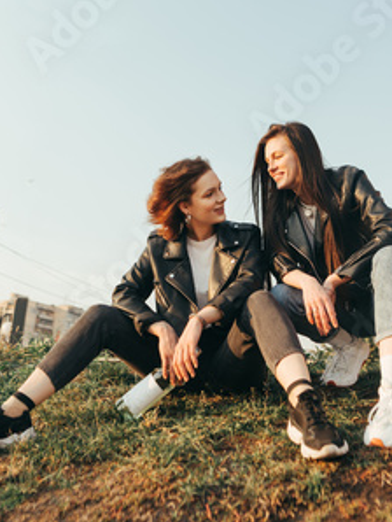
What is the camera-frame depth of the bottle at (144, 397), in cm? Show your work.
Opposite edges: (117, 409), (162, 373)
Real size across the view ≈ 32.2 cm
Size in pixels = √((162 − 117)² + (409 − 373)²) = 58 px
Focal length ≈ 540 px
Distance from the camera = focal length × real size ÷ size in pixels = 540 × 32.2 ÷ 58 = 299.8 cm
